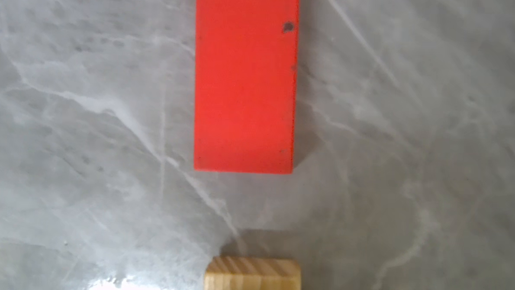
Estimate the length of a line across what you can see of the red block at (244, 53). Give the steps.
Physical span ≈ 2.9 cm
Endpoints: (196, 52), (296, 55)
Span in pixels = √((296 - 196)² + (55 - 52)²) = 100 px
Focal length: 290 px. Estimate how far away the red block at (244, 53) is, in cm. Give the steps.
Depth = focal length · physical span / span in pixels = 290 · 2.9 / 100 = 8.4 cm
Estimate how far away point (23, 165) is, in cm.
11.0
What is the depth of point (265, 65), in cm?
8.2
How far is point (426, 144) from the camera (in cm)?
9.3
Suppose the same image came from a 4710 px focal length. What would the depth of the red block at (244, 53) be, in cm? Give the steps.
Depth = focal length · physical span / span in pixels = 4710 · 2.9 / 100 = 136.6 cm
